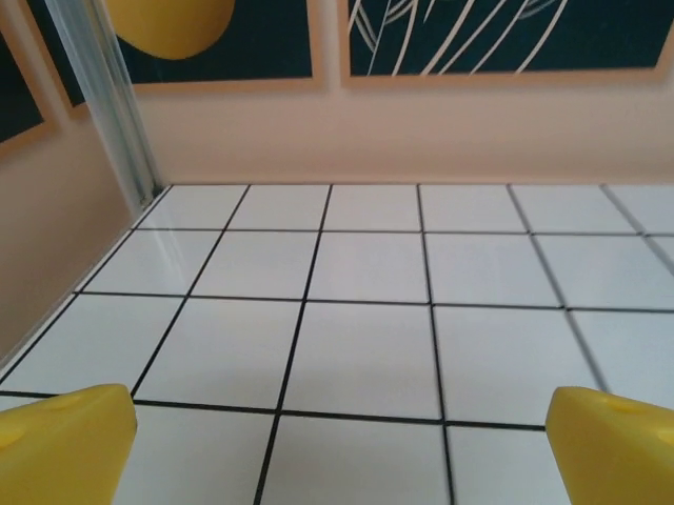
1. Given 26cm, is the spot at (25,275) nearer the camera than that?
No.
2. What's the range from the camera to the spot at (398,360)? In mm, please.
282mm.
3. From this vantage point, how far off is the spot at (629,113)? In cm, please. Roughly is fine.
44cm.
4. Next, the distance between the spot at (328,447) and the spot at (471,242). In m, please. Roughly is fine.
0.23m.
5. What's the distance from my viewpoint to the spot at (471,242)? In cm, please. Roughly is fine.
39cm.
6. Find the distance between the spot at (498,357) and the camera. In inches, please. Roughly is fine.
11in.
